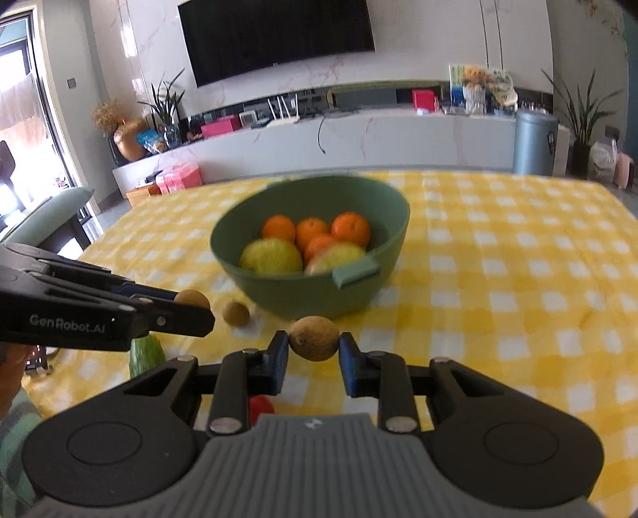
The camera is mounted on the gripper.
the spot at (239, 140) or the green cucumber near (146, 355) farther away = spot at (239, 140)
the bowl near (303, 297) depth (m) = 0.23
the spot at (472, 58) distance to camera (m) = 1.27
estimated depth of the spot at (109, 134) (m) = 1.92
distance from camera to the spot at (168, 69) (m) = 1.66
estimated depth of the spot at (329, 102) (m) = 1.70
